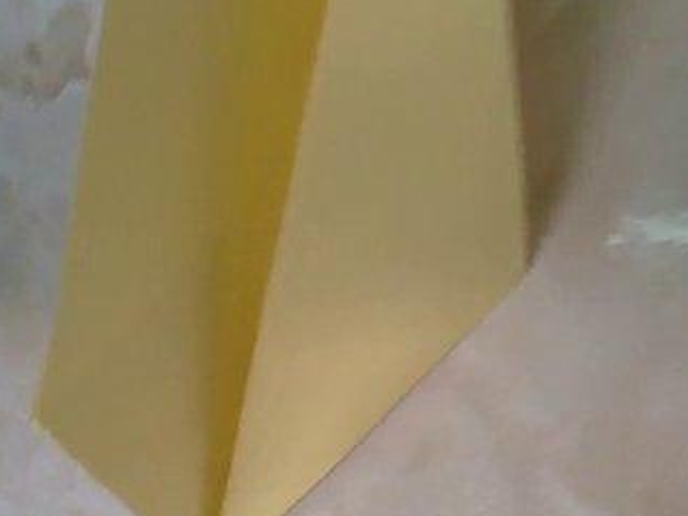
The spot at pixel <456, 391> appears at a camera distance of 17.5 centimeters.
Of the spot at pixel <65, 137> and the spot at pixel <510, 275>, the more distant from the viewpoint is the spot at pixel <65, 137>.
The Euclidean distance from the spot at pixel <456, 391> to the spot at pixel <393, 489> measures 2.9 centimeters.
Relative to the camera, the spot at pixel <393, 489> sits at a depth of 18.6 centimeters.
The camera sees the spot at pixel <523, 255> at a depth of 16.1 centimeters.
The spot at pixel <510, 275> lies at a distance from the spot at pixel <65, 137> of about 16.0 centimeters.
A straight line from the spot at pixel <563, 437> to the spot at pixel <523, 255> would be 3.5 centimeters long.
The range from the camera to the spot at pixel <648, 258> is 14.8 centimeters.
